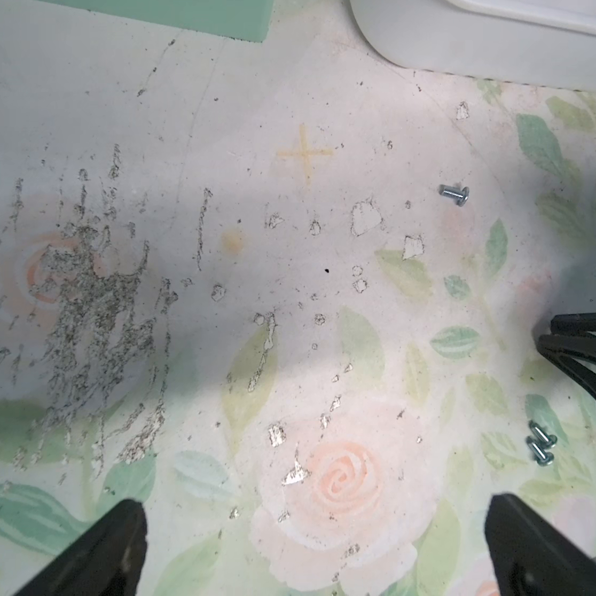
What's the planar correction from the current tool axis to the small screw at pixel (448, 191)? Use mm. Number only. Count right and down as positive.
[81, -39]

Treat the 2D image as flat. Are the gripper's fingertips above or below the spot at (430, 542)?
above

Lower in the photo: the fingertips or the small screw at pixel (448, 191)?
the fingertips

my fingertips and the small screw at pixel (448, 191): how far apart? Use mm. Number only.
190

